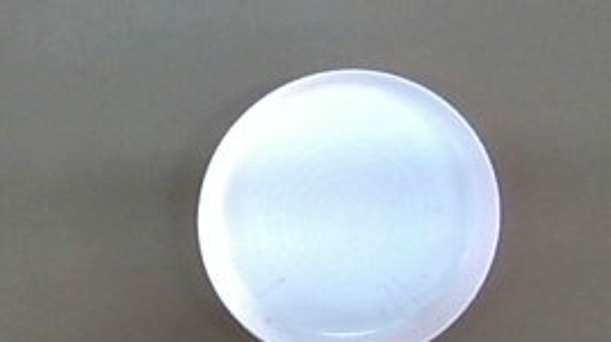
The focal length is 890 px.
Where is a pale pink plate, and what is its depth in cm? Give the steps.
Position in the image: (352, 217)
Opposite edges: (197, 218), (500, 218)
Size in pixels = 500 - 197 = 303 px
True size ≈ 18.7 cm
Depth = focal length * true size / size in pixels = 890 * 18.7 / 303 = 54.9 cm
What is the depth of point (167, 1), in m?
0.524
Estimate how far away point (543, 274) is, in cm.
57.0
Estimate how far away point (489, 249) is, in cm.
54.8
